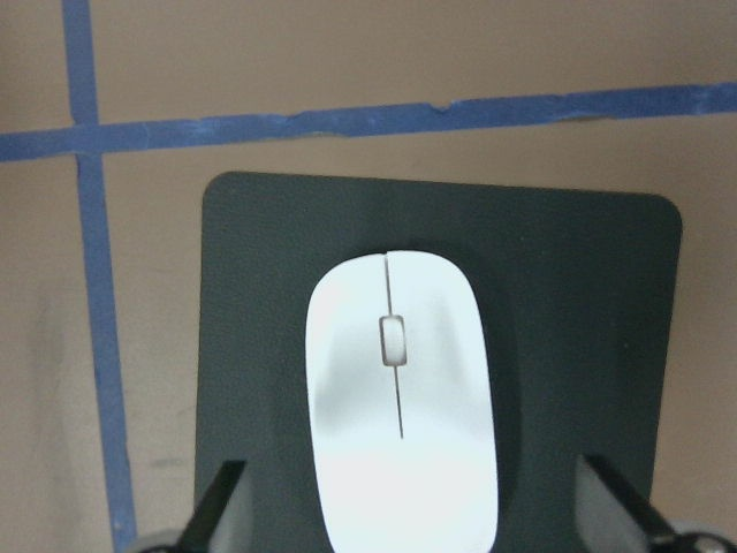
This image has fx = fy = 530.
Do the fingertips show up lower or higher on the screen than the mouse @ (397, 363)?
lower
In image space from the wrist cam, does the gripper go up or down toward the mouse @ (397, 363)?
up
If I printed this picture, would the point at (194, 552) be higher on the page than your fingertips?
no
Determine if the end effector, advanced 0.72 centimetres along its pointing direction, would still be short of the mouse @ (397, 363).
yes
